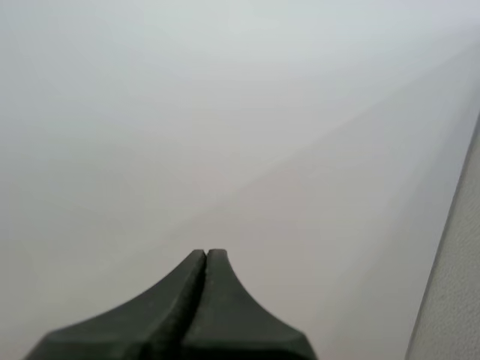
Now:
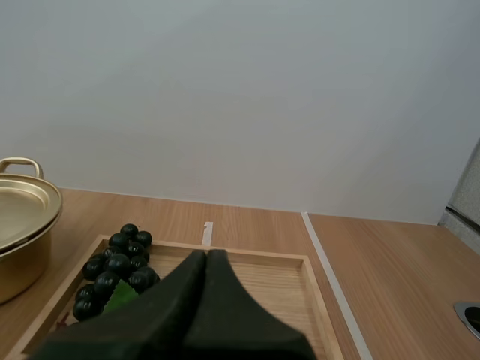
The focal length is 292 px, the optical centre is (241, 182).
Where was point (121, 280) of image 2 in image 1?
out of view
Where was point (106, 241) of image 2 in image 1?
out of view
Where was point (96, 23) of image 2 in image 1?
[8, 277]
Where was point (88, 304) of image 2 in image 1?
out of view
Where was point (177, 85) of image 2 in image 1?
hidden
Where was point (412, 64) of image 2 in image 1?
[343, 277]
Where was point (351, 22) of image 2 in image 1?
[280, 252]
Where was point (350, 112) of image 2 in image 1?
[289, 322]
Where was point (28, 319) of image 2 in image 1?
out of view
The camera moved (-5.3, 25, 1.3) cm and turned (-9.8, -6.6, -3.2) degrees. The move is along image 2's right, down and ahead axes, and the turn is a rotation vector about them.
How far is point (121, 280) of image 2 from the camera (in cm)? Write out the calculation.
Same point in image 1: out of view, so can't triangulate
Estimated depth ≈ 22.6 cm
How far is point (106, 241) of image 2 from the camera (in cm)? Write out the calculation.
Same point in image 1: out of view, so can't triangulate
Estimated depth ≈ 34.9 cm
